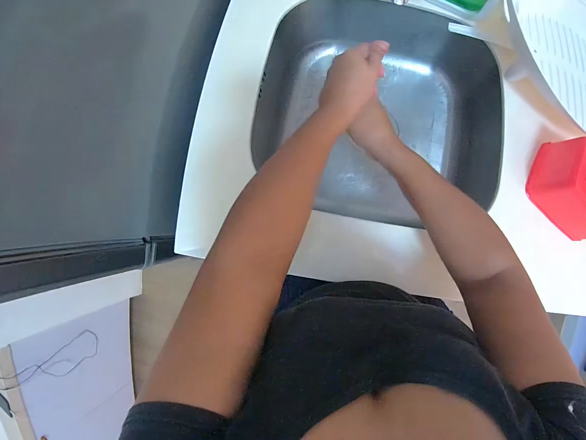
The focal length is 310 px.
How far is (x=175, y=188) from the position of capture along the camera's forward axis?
44.5cm

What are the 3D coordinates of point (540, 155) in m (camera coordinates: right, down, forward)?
(0.388, -0.114, 0.366)

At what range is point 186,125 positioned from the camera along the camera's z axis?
44.1cm

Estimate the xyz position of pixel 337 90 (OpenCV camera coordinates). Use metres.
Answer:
(0.049, -0.150, 0.330)

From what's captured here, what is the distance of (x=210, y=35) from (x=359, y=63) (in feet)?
0.896

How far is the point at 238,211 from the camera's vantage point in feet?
0.946

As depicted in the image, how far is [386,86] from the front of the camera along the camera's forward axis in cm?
60.8

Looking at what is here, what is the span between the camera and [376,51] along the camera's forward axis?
12.78 inches

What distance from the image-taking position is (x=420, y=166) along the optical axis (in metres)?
0.335

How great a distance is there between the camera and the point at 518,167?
1.231 ft

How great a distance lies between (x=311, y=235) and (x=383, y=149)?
156 mm

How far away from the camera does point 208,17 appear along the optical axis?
0.436 m

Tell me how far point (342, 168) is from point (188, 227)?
342 mm

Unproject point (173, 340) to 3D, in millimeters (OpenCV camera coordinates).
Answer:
(-91, 88, 207)

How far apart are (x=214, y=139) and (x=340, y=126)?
20.0 centimetres

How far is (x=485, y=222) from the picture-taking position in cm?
29.3

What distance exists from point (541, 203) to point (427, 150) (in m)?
0.280
